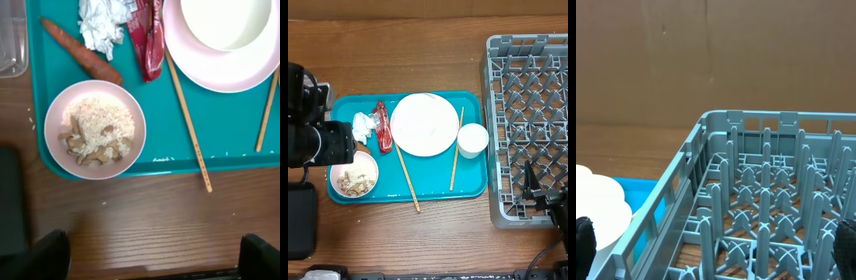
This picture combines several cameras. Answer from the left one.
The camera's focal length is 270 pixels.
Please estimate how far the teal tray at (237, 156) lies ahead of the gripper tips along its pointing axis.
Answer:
~294 mm
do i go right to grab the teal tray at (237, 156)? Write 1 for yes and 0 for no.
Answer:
1
